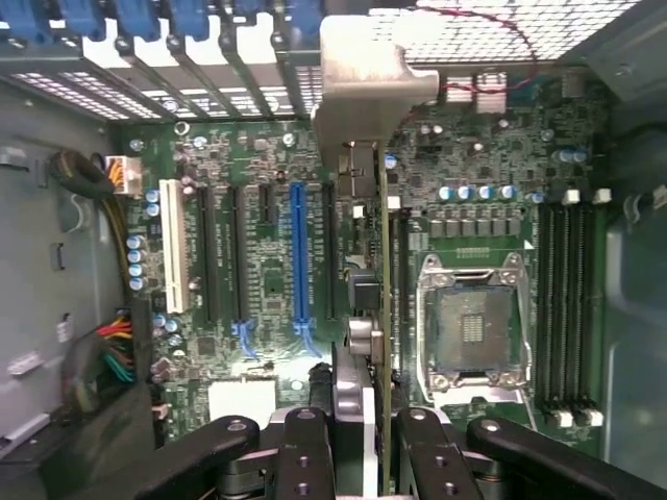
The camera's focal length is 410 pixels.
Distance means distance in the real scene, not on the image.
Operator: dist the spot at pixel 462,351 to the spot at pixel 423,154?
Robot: 5 inches.
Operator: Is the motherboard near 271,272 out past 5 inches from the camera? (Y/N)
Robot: Y.
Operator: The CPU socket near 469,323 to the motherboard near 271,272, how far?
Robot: 5 inches.
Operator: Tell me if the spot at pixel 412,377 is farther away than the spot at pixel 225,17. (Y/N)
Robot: Y.
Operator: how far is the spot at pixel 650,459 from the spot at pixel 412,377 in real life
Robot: 6 inches.
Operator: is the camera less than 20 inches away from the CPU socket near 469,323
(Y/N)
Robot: Y.
